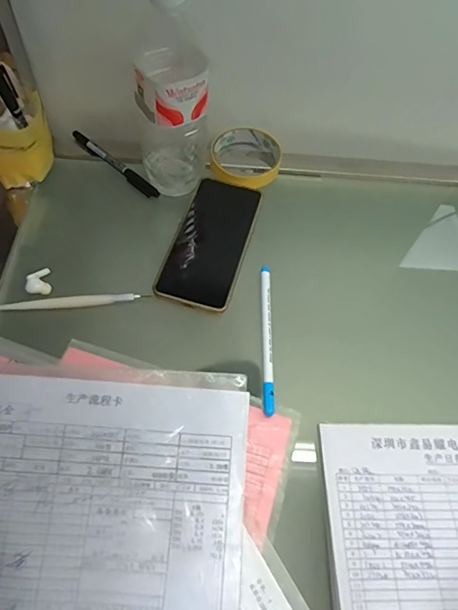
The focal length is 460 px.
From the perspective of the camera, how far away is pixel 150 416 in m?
0.32

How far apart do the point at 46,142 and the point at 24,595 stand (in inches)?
15.97

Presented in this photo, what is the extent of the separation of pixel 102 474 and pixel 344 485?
0.630 feet

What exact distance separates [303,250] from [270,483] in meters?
0.35

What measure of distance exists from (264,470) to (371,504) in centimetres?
8.8

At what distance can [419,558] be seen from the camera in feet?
1.18

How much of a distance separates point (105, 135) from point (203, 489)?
1.403 feet

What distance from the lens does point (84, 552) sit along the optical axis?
0.29m

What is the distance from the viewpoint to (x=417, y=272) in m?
0.64

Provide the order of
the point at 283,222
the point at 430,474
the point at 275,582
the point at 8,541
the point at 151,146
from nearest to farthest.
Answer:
the point at 8,541 → the point at 275,582 → the point at 430,474 → the point at 151,146 → the point at 283,222

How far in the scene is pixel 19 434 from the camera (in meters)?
0.31

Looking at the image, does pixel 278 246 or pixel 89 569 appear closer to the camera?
pixel 89 569

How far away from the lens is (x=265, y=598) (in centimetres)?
34.1

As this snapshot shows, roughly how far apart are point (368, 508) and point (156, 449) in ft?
0.59

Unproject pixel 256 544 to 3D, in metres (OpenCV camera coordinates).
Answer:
(0.020, 0.180, 0.356)

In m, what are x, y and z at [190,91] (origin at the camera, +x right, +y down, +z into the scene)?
(-0.035, -0.193, 0.403)

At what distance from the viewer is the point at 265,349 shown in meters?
0.42

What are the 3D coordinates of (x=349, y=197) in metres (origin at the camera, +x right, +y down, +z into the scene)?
(0.156, -0.141, 0.590)

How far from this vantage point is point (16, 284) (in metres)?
0.49

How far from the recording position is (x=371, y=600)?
1.122 ft

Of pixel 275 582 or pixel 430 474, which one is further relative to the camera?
pixel 430 474

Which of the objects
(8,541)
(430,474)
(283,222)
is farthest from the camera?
(283,222)
